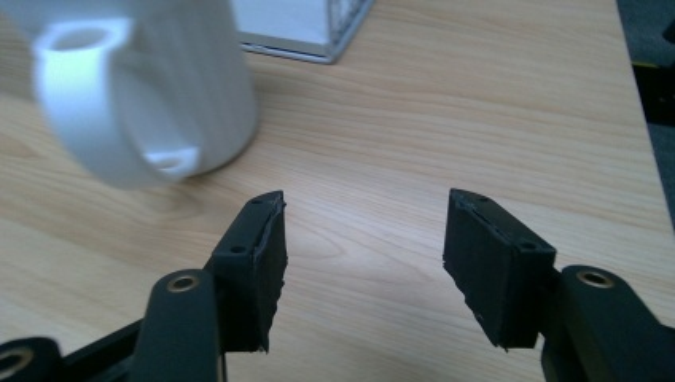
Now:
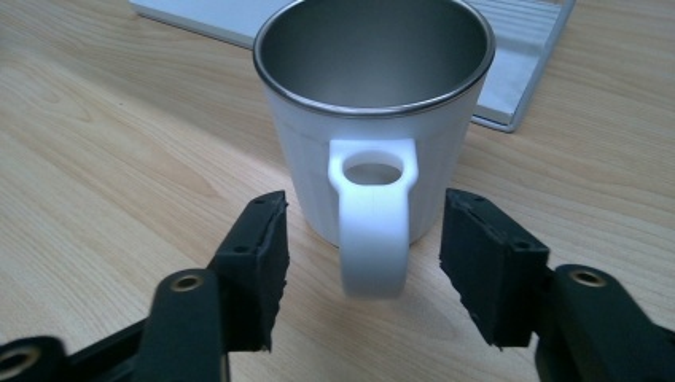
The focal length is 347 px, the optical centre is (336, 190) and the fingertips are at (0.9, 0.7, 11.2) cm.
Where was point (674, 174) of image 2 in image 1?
[461, 79]
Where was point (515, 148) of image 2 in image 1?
[334, 76]
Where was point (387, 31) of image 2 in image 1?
out of view
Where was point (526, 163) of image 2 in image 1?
[342, 86]
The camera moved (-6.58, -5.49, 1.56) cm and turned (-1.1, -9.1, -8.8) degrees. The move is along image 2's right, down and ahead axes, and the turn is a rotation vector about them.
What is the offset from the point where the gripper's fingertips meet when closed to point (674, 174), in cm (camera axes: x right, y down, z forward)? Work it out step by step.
Same point in image 1: (461, 79)
Lens distortion: small
Corrected for the turn = (461, 79) rotated by (1.1, 9.1, 8.8) degrees = (546, 89)
Shift in x = 546 - 674 = -128 px
Pixels from centre = 546 - 336 = 210 px
Depth = (focal length * move right - pixels from centre * move ahead) / shift = (347 * (-6.58) - 210 * 1.56) / (-128) = (-2283.26 - 327.6) / (-128) = -2610.86 / (-128) = 20.4 cm
Right of the camera = (x - centre x) * depth / focal length = (674 - 336) * 20.4 / 347 = 19.9 cm
Down from the camera = (y - centre y) * depth / focal length = (174 - 190) * 20.4 / 347 = -0.9 cm
From the fingertips = (right, down, depth) - fingertips = (19.9, -0.9, 20.4) - (0.9, 0.7, 11.2) = (19.0, -1.6, 9.2) cm
Would closing now pinch that exact spot? no
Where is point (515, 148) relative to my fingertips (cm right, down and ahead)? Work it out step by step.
Same point in image 1: (334, 76)
Lens distortion: small
Corrected for the turn = (334, 76) rotated by (1.1, 9.1, 8.8) degrees = (408, 72)
Shift in x = 408 - 515 = -107 px
Pixels from centre = 408 - 336 = 72 px
Depth = (focal length * move right - pixels from centre * move ahead) / shift = (347 * (-6.58) - 72 * 1.56) / (-107) = (-2283.26 - 112.32) / (-107) = -2395.58 / (-107) = 22.4 cm
Right of the camera = (x - centre x) * depth / focal length = (515 - 336) * 22.4 / 347 = 11.6 cm
Down from the camera = (y - centre y) * depth / focal length = (148 - 190) * 22.4 / 347 = -2.7 cm
From the fingertips = (right, down, depth) - fingertips = (11.6, -2.7, 22.4) - (0.9, 0.7, 11.2) = (10.7, -3.4, 11.2) cm
Would closing now pinch that exact spot? no
